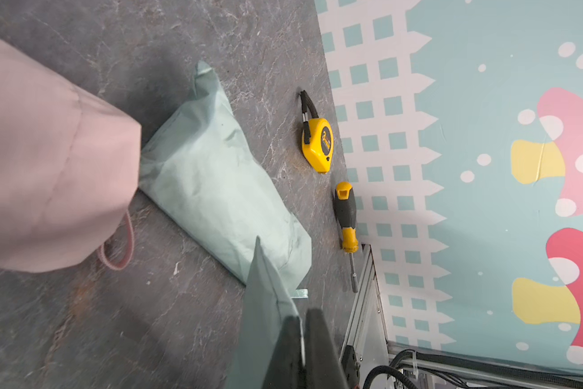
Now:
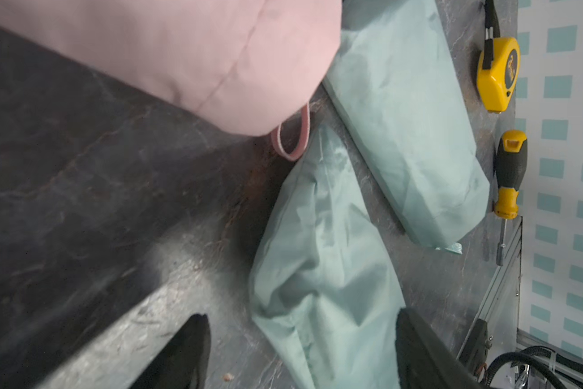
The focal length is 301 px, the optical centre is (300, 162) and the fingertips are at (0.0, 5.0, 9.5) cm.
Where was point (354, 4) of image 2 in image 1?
[163, 137]
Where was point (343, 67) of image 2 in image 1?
[158, 185]
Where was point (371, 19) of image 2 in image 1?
[174, 151]
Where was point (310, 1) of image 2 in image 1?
[105, 163]
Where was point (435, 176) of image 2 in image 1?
[258, 247]
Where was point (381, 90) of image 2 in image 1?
[195, 196]
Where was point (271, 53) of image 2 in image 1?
[70, 210]
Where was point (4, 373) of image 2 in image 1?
out of view
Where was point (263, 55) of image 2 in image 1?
[62, 214]
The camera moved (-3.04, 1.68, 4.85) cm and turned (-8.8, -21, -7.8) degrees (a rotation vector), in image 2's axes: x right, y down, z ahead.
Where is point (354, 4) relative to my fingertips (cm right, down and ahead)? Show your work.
Same point in image 1: (163, 137)
Lens distortion: small, but non-square pixels can throw off triangulation
Depth by eye ≈ 12.4 cm
Right of the camera ≈ 2.2 cm
Down from the camera ≈ -6.1 cm
Offset = (right, down, depth) − fingertips = (2.2, -6.1, 12.4) − (0.0, 5.0, 9.5) = (2.2, -11.1, 2.9) cm
If I closed now, would that point be between the fingertips? no
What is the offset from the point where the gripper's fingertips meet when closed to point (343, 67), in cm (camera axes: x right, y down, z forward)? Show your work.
Same point in image 1: (158, 185)
Lens distortion: small
With the camera's turn undone = (158, 185) rotated by (8.8, 21, 7.8) degrees = (279, 128)
Disparity in x = 279 − 343 = -64 px
Pixels from centre = 279 − 300 = -21 px
Depth = (focal length × move right − pixels from centre × move ahead) / disparity = (301 × (-3.04) − (-21) × 4.85) / (-64) = (-915.04 − (-101.85)) / (-64) = -813.19 / (-64) = 12.7 cm
Right of the camera ≈ 1.8 cm
Down from the camera ≈ -3.7 cm
Offset = (right, down, depth) − fingertips = (1.8, -3.7, 12.7) − (0.0, 5.0, 9.5) = (1.8, -8.7, 3.2) cm
If I closed now, would that point be between the fingertips? no
